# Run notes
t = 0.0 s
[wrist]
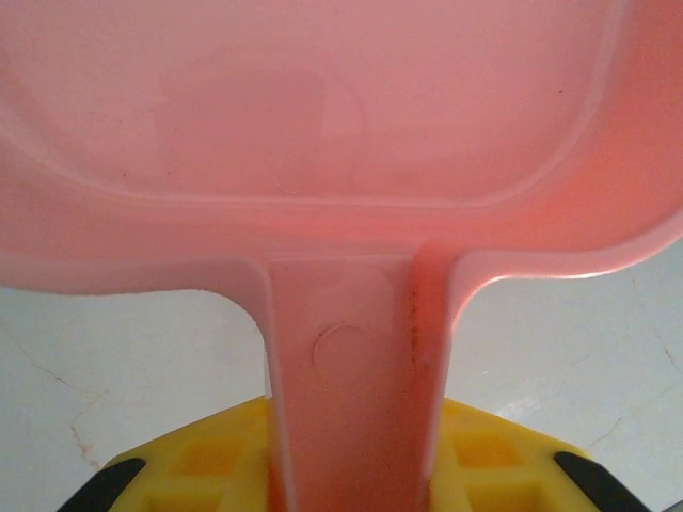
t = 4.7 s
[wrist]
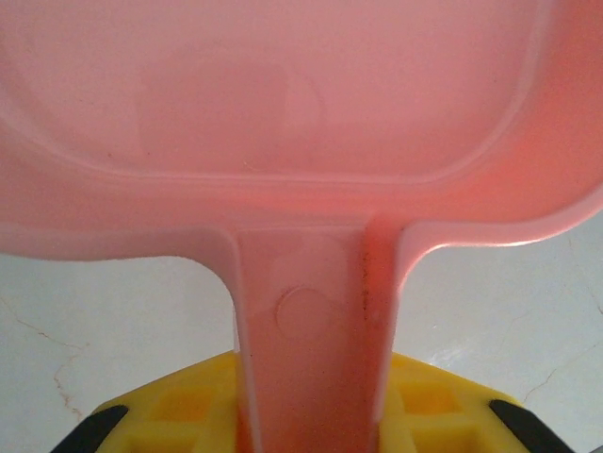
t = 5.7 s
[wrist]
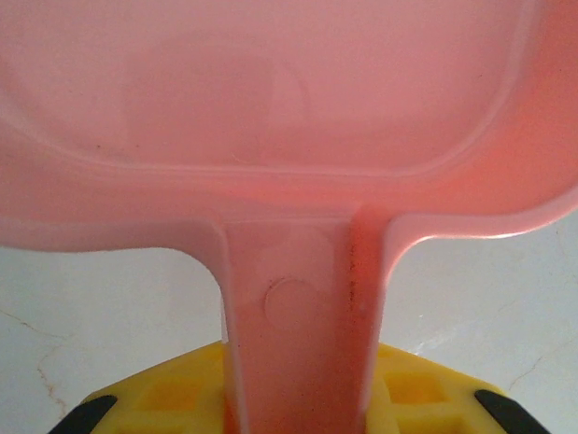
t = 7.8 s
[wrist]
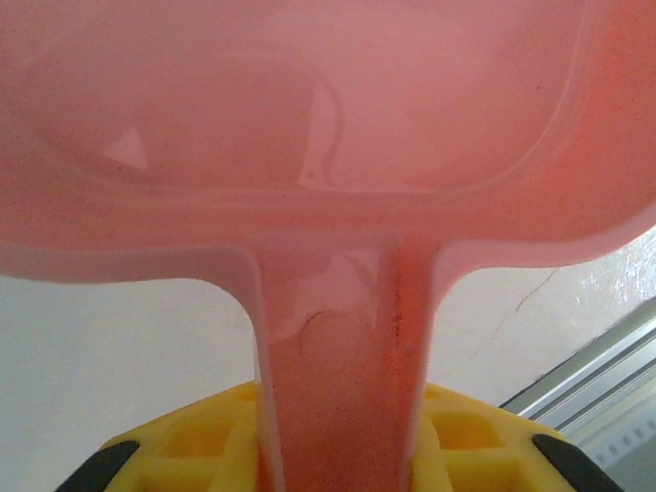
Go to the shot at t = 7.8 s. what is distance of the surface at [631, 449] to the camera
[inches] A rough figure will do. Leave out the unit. 12
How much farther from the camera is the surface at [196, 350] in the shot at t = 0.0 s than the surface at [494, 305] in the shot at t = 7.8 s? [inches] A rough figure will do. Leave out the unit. 3
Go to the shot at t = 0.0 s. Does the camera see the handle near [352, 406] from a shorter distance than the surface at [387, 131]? Yep
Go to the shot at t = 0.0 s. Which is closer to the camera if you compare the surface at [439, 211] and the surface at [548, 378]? surface at [439, 211]
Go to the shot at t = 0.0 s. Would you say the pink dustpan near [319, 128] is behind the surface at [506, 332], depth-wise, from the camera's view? Nope
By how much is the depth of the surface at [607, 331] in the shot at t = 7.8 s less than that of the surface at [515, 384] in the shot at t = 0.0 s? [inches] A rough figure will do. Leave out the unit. 4
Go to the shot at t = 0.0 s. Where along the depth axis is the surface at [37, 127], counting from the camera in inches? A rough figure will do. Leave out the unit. 3
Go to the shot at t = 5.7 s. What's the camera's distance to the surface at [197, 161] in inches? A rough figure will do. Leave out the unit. 3
